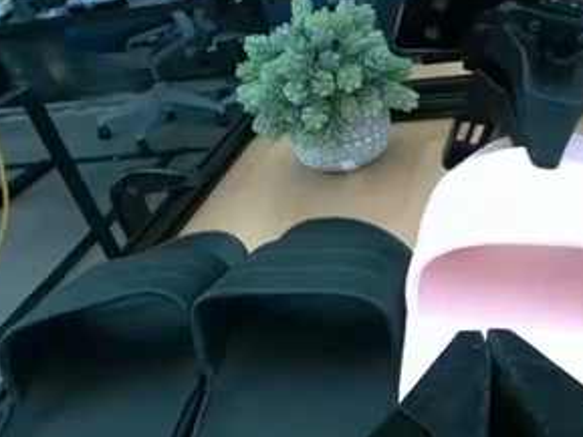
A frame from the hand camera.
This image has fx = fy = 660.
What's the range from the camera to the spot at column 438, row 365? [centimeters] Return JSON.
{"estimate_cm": 8.5}
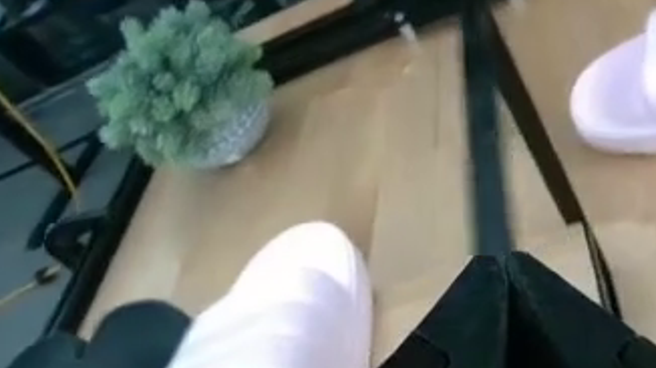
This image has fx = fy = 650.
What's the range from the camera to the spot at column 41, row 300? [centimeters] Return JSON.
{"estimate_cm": 265.5}
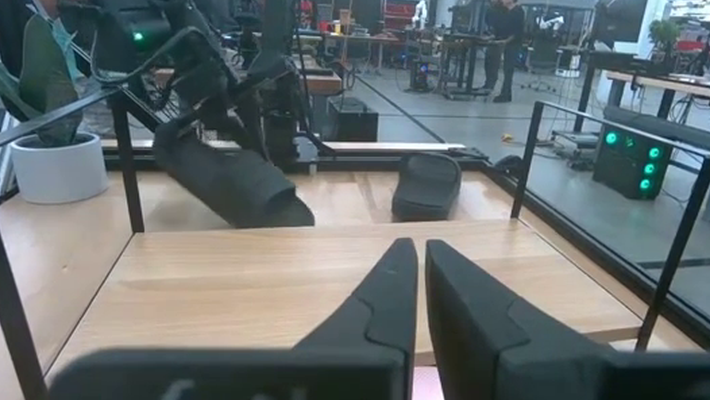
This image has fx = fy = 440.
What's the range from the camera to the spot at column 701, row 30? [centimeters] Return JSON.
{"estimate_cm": 301.2}
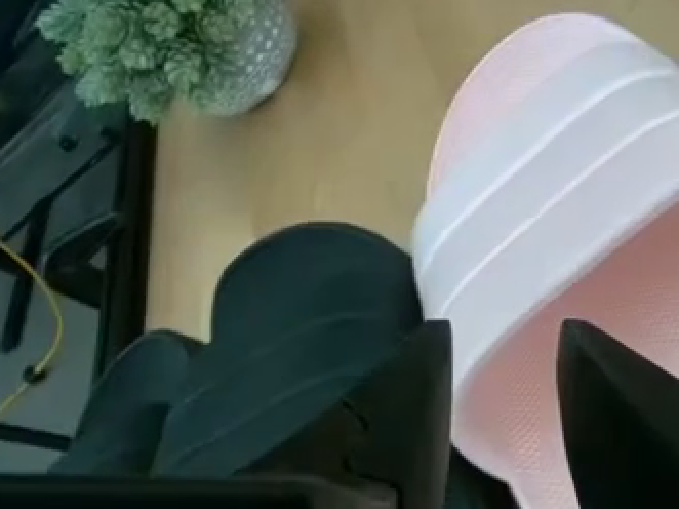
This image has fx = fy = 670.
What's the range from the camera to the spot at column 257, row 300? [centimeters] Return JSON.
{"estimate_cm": 23.2}
